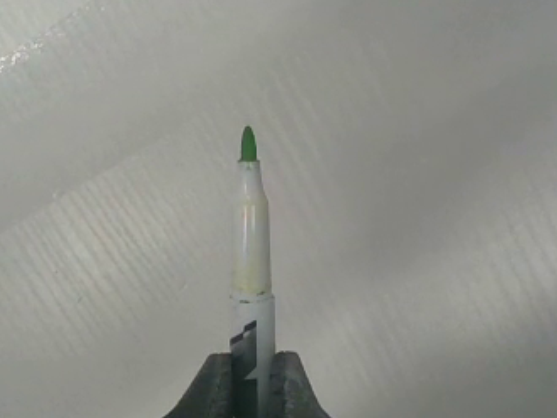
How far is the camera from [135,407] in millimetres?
225

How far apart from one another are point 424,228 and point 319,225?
3.4cm

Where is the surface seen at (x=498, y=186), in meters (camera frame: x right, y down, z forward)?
(0.071, -0.007, 0.212)

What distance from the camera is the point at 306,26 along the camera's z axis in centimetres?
21.1

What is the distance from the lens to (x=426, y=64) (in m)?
0.210

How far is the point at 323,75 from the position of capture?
0.212m

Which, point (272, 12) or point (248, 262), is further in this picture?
point (272, 12)

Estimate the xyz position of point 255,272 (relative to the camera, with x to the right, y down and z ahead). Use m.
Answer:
(-0.005, 0.013, 0.132)

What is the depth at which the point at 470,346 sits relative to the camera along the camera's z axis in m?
0.217

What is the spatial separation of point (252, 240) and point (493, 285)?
113mm

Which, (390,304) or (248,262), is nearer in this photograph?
(248,262)

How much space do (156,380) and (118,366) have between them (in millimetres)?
14

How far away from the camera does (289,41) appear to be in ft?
0.694

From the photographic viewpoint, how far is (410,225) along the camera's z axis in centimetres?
21.5

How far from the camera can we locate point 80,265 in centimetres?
22.2

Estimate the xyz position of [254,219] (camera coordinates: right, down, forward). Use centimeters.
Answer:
(-0.5, 0.2, 13.5)

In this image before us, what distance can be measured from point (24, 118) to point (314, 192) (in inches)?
3.86

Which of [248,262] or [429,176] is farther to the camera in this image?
[429,176]

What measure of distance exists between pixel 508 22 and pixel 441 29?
2.1cm

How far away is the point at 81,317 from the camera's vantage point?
0.223m

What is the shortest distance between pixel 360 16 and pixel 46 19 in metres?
0.100
